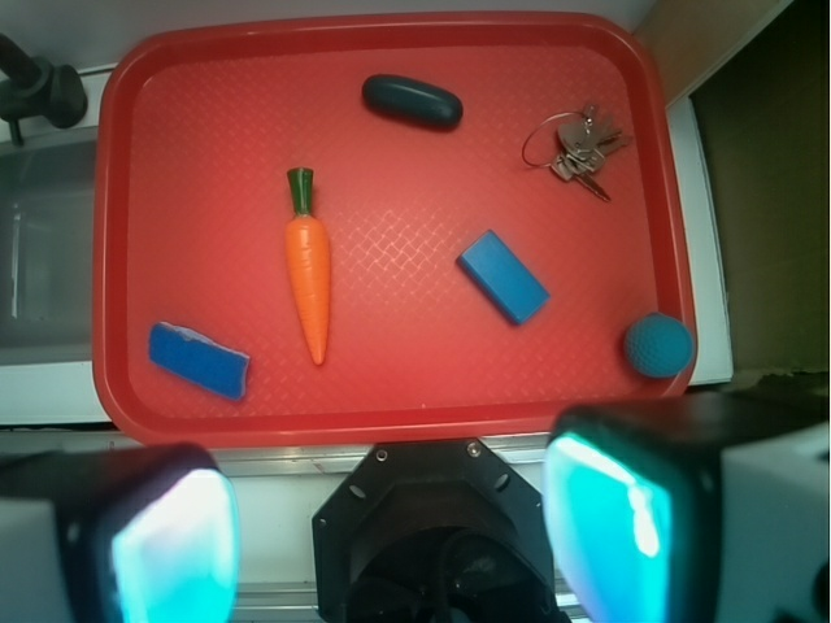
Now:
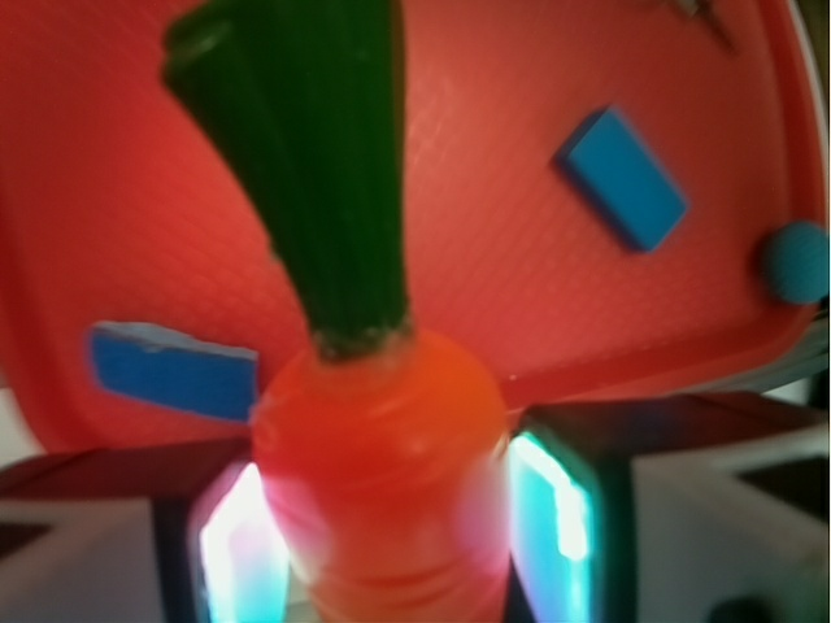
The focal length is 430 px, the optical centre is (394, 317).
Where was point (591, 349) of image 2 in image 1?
[484, 395]
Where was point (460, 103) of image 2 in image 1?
[399, 222]
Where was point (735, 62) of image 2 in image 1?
[601, 206]
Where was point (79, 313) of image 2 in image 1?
[150, 316]
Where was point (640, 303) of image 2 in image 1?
[524, 365]
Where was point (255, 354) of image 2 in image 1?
[248, 357]
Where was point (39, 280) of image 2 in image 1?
[133, 293]
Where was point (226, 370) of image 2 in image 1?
[227, 362]
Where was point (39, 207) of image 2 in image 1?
[146, 251]
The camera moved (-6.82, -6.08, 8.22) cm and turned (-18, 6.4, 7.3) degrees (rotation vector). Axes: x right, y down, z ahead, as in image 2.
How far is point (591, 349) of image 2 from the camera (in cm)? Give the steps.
In image 1: (484, 395)
Lens distortion: small
Without the rotation = (484, 395) rotated by (18, -6.4, -7.3) degrees = (435, 250)
Parallax in x = 435 - 591 = -156 px
Pixels from centre = 435 - 394 = 41 px
Depth = (focal length × move right - pixels from centre × move ahead) / parallax = (430 × (-6.82) - 41 × 8.22) / (-156) = (-2932.6 - 337.02) / (-156) = -3269.62 / (-156) = 21.0 cm
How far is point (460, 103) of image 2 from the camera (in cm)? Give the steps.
In image 1: (399, 222)
Lens distortion: small
Without the rotation = (399, 222) rotated by (18, -6.4, -7.3) degrees = (325, 67)
Parallax in x = 325 - 460 = -135 px
Pixels from centre = 325 - 394 = -69 px
Depth = (focal length × move right - pixels from centre × move ahead) / parallax = (430 × (-6.82) - (-69) × 8.22) / (-135) = (-2932.6 - (-567.18)) / (-135) = -2365.42 / (-135) = 17.5 cm
